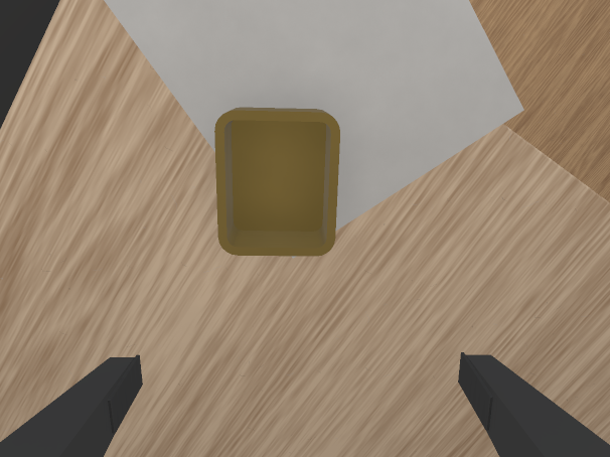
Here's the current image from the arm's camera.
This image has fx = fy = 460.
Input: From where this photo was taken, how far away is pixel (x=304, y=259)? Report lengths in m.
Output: Somewhere near 0.458 metres.
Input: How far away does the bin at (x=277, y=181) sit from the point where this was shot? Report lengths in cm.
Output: Estimated at 43.0 centimetres.
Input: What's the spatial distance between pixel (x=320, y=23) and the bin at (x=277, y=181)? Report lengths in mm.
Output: Close to 142 millimetres.
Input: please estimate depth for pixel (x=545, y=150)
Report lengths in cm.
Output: I'd say 128.8 centimetres.
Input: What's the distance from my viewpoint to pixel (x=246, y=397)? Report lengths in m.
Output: 0.504 metres from the camera.
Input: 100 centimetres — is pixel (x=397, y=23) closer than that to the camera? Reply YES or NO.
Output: YES
